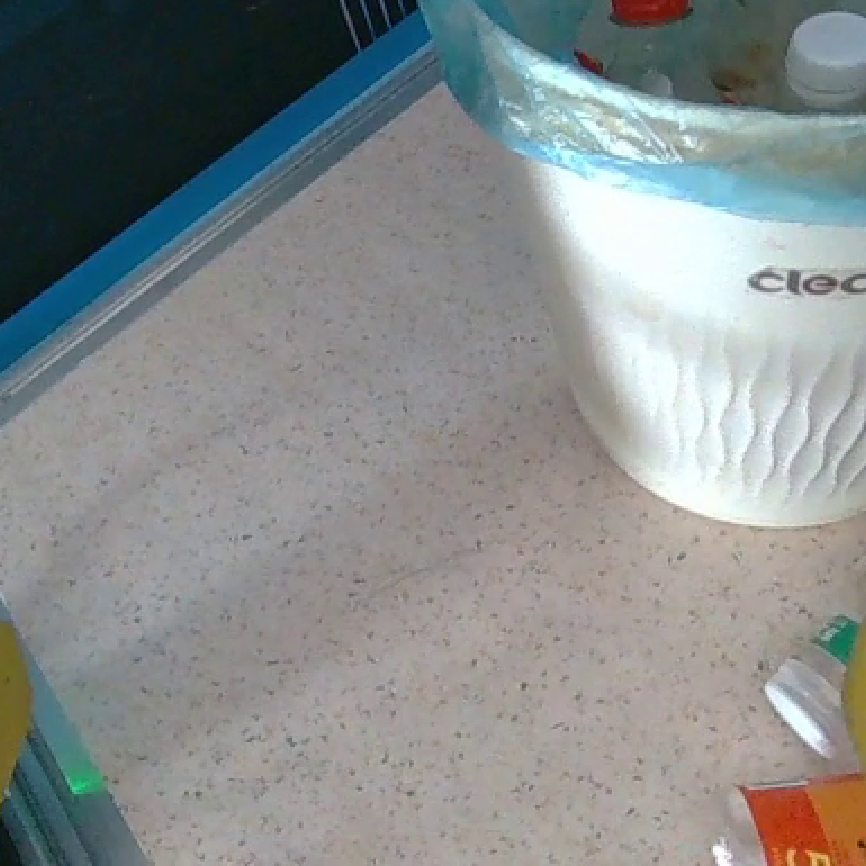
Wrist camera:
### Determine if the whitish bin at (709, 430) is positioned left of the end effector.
No

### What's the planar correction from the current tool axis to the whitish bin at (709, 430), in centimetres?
Right 12.1 centimetres / down 13.0 centimetres

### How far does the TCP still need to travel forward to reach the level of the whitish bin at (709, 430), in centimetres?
25.1 centimetres

